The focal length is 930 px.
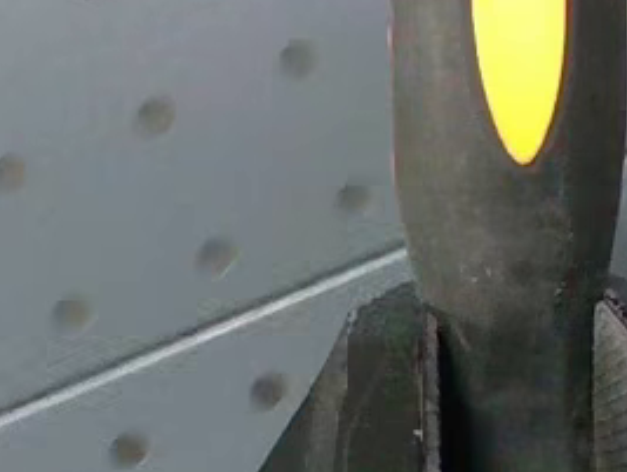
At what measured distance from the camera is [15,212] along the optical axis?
5.92 inches

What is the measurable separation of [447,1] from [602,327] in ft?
0.109

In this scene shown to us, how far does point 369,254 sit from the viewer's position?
0.497 ft

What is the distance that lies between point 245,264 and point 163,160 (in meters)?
0.021

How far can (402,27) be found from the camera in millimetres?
87

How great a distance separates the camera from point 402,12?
0.087m

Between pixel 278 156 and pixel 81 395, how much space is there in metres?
0.049

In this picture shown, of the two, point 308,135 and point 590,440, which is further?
point 308,135

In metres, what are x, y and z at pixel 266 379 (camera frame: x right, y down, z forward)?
(-0.007, 0.023, 0.153)

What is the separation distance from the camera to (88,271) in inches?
5.96

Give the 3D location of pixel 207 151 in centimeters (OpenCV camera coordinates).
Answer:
(-1.7, -1.4, 15.1)

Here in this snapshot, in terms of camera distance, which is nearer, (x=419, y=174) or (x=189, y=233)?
(x=419, y=174)

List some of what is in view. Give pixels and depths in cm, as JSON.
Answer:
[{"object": "pegboard", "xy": [27, 130], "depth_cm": 15.0}, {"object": "screwdriver", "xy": [506, 130], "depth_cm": 8.3}]

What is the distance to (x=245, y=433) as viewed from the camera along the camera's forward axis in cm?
15.3

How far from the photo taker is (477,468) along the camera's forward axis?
0.279ft

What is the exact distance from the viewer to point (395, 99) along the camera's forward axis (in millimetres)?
90
